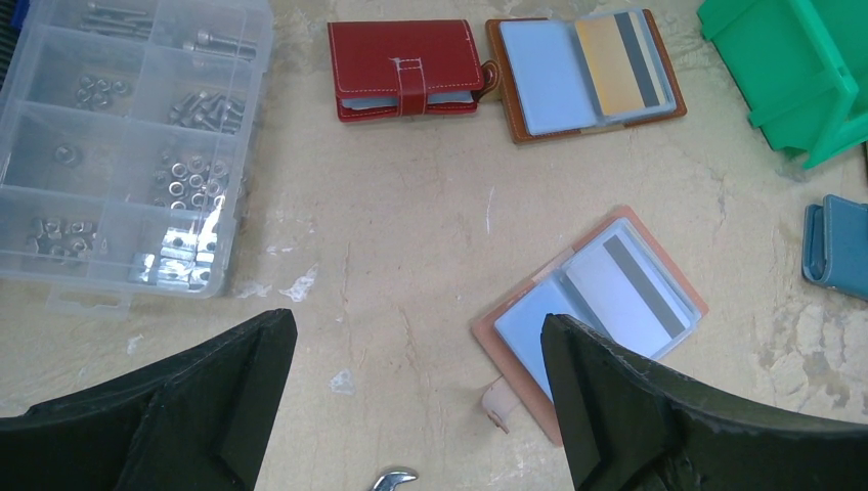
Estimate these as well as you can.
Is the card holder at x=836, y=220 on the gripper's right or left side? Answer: Right
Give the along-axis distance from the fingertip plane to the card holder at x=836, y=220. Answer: 175 mm
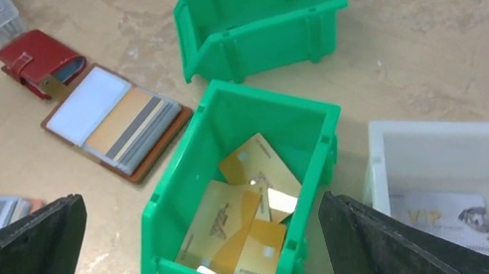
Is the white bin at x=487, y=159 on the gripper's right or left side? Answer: Right
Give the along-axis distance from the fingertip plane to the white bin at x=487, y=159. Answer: 118 mm
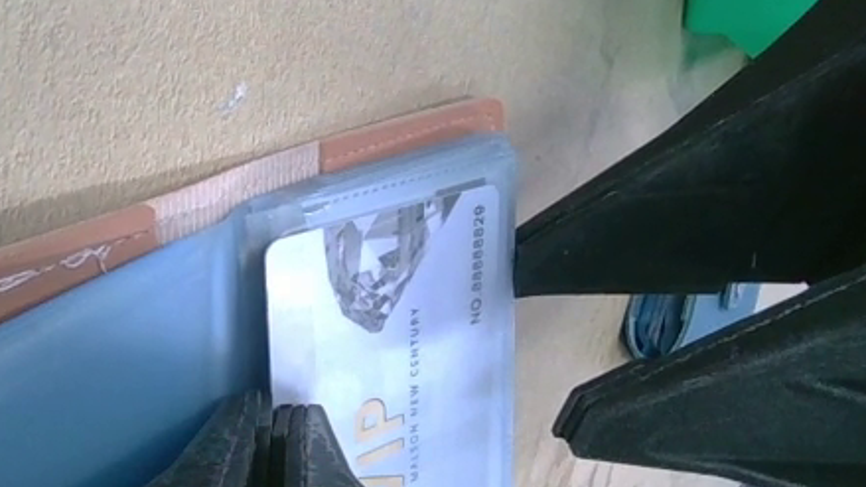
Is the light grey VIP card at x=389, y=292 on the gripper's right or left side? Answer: Right
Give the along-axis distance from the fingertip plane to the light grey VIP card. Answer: 22 mm
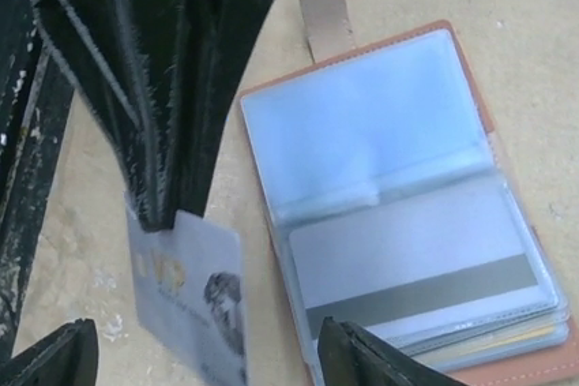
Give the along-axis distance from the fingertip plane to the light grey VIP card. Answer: 30 mm
